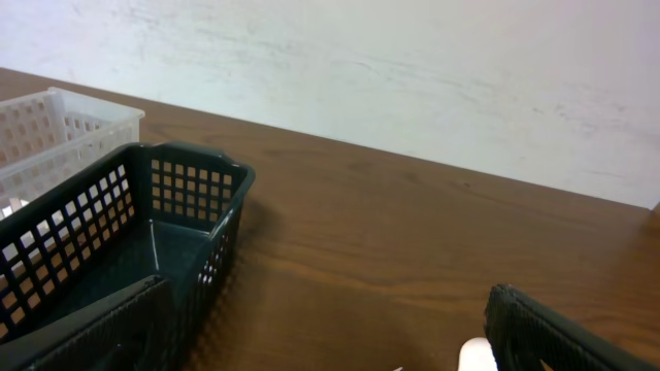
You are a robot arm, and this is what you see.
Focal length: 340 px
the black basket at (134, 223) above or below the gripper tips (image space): Above.
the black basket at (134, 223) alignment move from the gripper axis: Left: 0.199 m, down: 0.107 m.
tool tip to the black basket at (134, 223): 0.315 m.
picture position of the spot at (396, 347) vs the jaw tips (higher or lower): Lower.
